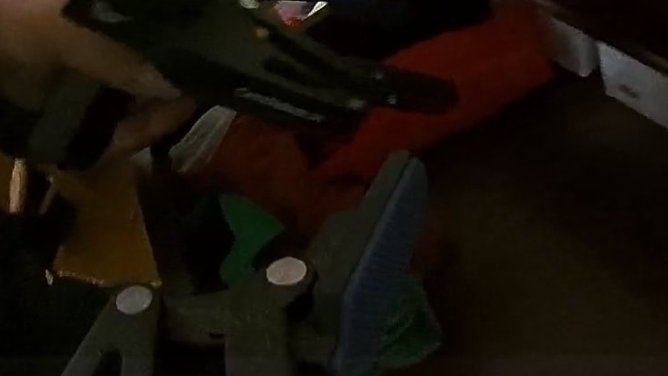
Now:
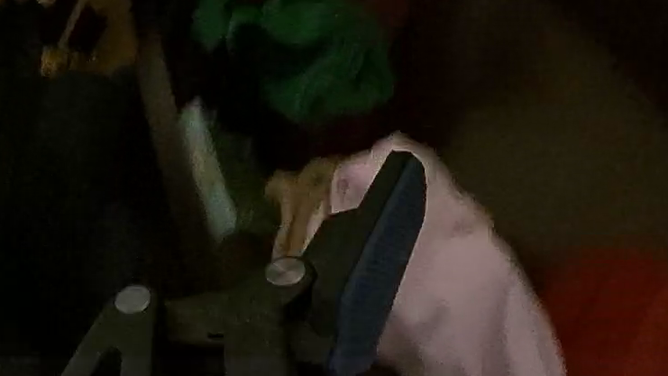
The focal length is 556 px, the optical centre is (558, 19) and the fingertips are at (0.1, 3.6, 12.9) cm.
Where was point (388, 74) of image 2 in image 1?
[433, 322]
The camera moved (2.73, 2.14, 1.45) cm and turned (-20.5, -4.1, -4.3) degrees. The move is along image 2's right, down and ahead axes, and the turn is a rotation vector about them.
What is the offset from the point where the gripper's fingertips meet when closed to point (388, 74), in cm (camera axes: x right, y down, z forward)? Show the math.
In image 1: (433, 322)
Lens distortion: too large to triangulate
Depth ~ 21.6 cm
Right of the camera ~ -6.8 cm
Down from the camera ~ 2.2 cm
From the fingertips = (right, down, depth) - fingertips = (-6.8, 2.2, 21.6) - (0.1, 3.6, 12.9) = (-6.9, -1.4, 8.7) cm
Between the fingers? no
